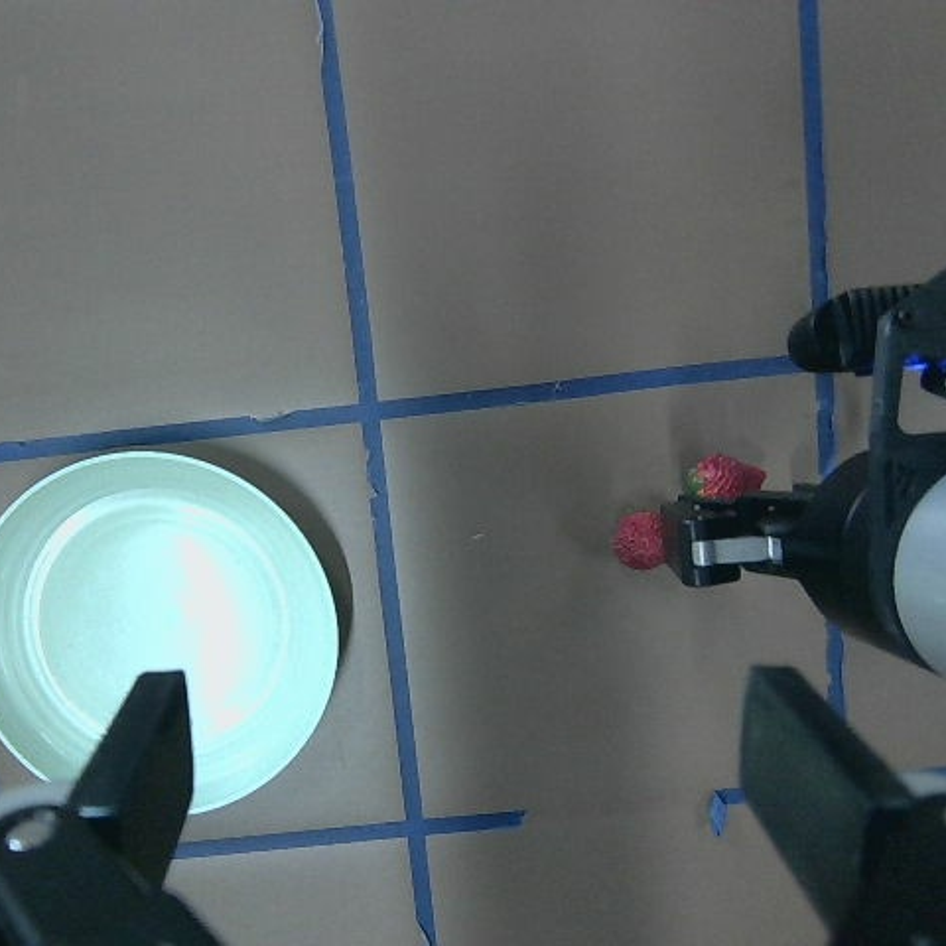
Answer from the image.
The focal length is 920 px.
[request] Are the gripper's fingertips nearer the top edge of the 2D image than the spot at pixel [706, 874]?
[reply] Yes.
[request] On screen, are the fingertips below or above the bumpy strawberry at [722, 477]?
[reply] In the photo, the fingertips are below the bumpy strawberry at [722, 477].
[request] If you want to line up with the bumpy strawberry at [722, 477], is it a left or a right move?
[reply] To line up with the bumpy strawberry at [722, 477], the gripper must shift right.
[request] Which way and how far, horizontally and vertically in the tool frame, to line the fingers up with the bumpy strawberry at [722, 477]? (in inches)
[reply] The in-plane displacement from the gripper axis to the bumpy strawberry at [722, 477] amounts to 5.8 inches right and 1.2 inches down.
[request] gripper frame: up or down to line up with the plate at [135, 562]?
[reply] In the gripper's frame, the vertical direction toward the plate at [135, 562] is down.
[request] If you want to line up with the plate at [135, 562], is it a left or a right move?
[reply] To line up with the plate at [135, 562], the gripper must shift left.
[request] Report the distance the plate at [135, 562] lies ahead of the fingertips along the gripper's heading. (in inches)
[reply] The approach-axis offset between the TCP and the plate at [135, 562] is 12.8 inches.
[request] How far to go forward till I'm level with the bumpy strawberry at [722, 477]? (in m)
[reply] In the pointing direction, the distance still to close between the jaws and the bumpy strawberry at [722, 477] is 0.315 metres.
